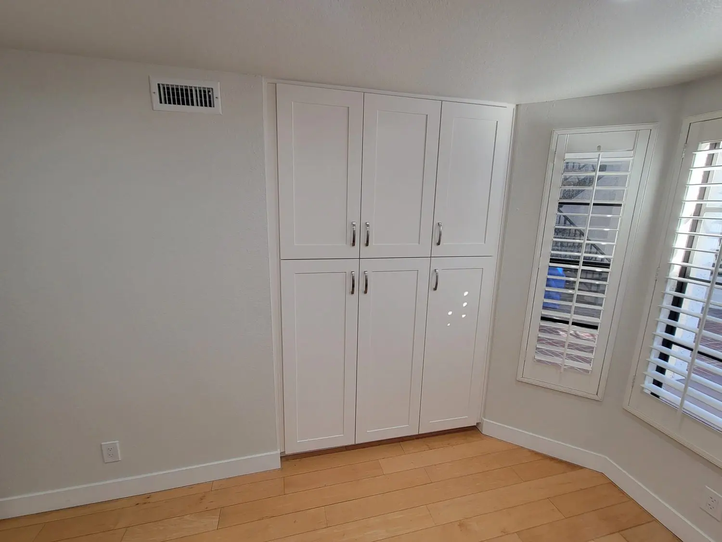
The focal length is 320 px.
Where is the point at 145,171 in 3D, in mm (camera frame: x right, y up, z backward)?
(-1008, 464, -1517)

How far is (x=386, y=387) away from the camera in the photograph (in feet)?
6.81

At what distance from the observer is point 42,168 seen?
141cm

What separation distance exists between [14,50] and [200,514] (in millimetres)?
2242

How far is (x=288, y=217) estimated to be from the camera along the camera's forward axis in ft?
5.70

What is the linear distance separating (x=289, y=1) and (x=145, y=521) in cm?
231

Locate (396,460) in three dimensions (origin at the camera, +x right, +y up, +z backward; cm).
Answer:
(22, -120, -206)

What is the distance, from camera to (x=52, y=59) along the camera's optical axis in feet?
4.45

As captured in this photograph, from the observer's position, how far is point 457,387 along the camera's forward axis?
220 centimetres

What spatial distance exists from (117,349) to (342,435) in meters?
1.36

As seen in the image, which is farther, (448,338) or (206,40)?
(448,338)

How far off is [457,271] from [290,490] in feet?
5.24

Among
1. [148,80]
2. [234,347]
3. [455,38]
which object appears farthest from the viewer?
[234,347]

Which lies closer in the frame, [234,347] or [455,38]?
[455,38]

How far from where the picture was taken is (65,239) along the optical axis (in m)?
1.48

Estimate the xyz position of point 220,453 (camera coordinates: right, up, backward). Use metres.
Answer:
(-0.81, -1.05, -1.87)

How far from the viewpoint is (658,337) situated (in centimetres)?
167

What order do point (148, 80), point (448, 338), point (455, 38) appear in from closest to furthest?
point (455, 38)
point (148, 80)
point (448, 338)

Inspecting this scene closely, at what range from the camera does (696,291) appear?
1515 mm

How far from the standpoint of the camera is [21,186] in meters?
1.40

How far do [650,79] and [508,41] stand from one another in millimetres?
870

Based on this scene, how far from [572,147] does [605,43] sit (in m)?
0.71
